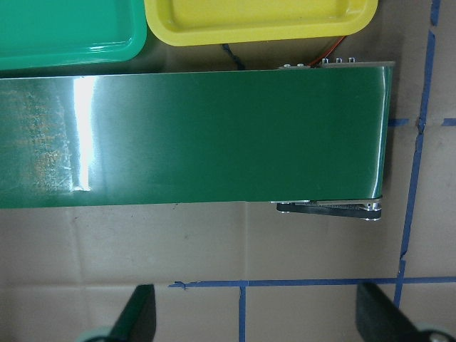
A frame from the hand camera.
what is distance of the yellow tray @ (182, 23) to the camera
39.9 cm
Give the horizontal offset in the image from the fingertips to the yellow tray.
7.0 cm left
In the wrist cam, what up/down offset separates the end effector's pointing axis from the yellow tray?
21.5 cm up
